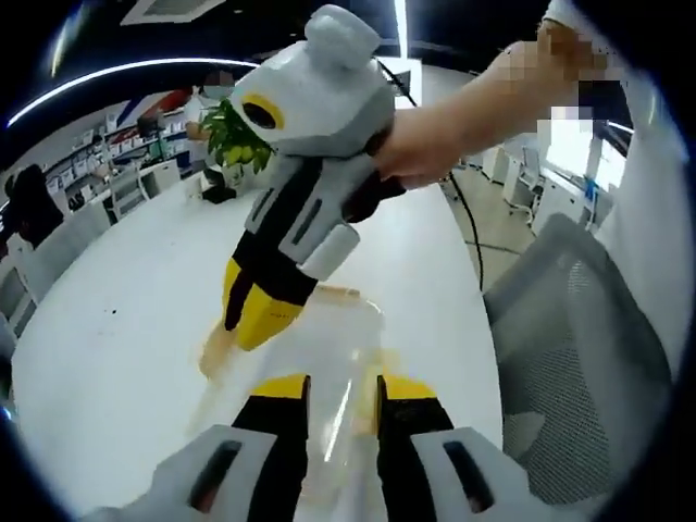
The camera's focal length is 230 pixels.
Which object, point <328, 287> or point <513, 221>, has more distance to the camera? I'd go with point <513, 221>.
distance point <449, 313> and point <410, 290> Estimated: 6.4 cm.
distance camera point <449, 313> 27.4 cm, roughly.
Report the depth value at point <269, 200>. Approximately 14.2 cm.
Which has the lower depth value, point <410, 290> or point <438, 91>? It looks like point <410, 290> is nearer.
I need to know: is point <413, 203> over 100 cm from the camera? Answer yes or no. No
